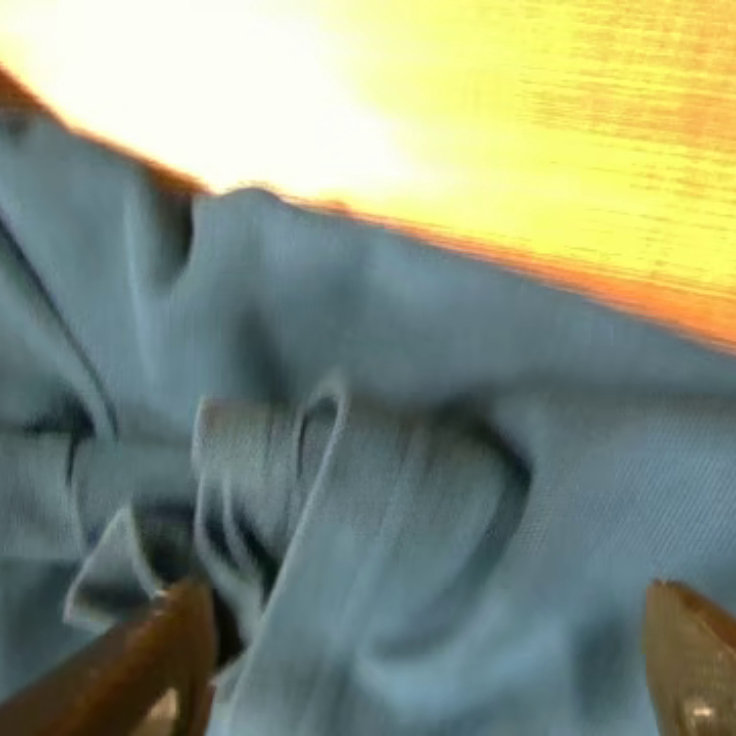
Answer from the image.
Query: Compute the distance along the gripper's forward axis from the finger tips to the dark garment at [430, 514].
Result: 6.6 cm
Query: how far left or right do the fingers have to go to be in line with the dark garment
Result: Left: 0.4 cm
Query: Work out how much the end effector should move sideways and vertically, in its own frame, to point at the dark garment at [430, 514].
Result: Left: 0.4 cm / down: 3.3 cm
